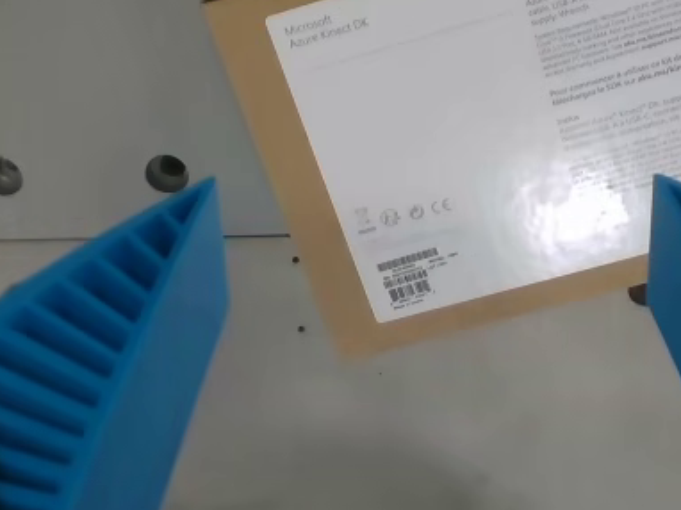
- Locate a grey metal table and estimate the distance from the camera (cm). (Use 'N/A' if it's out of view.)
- x=52, y=61, 44.7 centimetres
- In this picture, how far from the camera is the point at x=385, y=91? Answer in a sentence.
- The point at x=385, y=91 sits 37.7 centimetres from the camera.
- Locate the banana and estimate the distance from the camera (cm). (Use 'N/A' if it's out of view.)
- N/A
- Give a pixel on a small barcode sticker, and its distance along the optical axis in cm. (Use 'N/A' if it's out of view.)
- x=409, y=268, 40.9 centimetres
